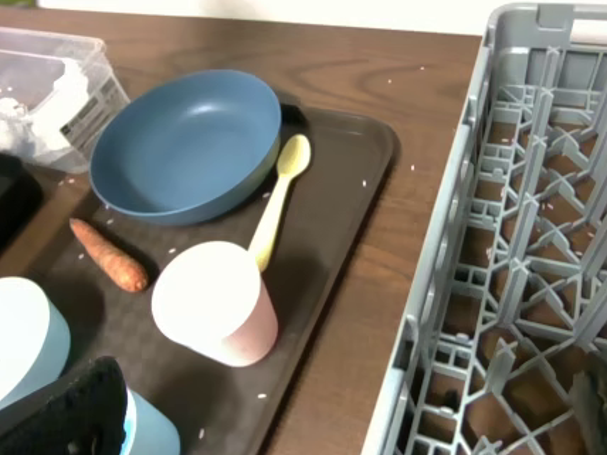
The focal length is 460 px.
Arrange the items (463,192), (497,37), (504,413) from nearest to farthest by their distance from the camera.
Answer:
(504,413) < (463,192) < (497,37)

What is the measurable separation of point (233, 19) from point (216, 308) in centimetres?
51.8

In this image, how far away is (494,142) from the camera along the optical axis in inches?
16.87

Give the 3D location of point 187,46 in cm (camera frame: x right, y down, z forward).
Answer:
(-16.2, -25.7, 66.5)

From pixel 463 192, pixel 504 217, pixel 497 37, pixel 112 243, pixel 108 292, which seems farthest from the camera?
pixel 112 243

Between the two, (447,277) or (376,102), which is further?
(376,102)

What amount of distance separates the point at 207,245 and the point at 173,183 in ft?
0.610

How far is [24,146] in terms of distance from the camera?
0.542 meters

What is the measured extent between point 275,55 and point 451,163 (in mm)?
369

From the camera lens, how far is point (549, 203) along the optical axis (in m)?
0.377

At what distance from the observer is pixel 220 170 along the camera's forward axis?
49.9 cm

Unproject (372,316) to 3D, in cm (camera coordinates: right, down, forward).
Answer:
(5.6, 7.2, 37.0)

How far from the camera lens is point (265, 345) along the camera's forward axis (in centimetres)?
35.9

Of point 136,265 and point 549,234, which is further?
point 136,265

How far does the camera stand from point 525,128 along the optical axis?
42.4cm

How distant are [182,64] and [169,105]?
0.133 metres

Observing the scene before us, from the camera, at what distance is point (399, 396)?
9.48 inches

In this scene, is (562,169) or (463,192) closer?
(463,192)

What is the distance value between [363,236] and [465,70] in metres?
0.245

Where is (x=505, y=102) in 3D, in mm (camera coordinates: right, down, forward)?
(203, -126, 446)

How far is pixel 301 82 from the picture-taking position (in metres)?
0.560

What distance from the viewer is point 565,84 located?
43.3 centimetres

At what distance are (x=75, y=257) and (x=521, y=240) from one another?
417mm
